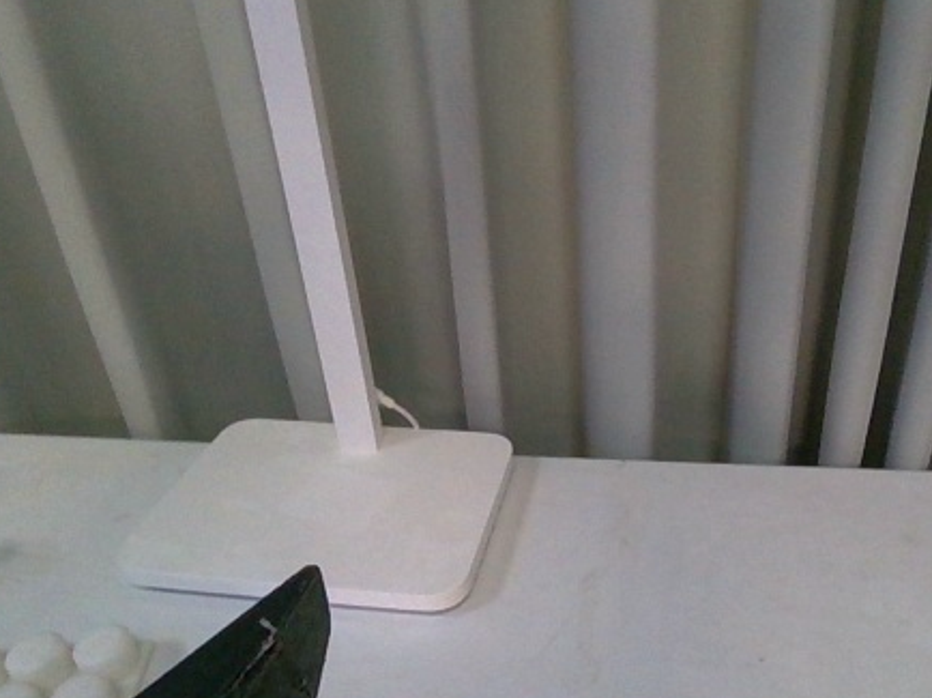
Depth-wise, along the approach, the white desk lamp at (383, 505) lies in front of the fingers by 35 cm.
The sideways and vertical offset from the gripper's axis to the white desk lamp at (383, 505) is 14 cm left and 25 cm down.
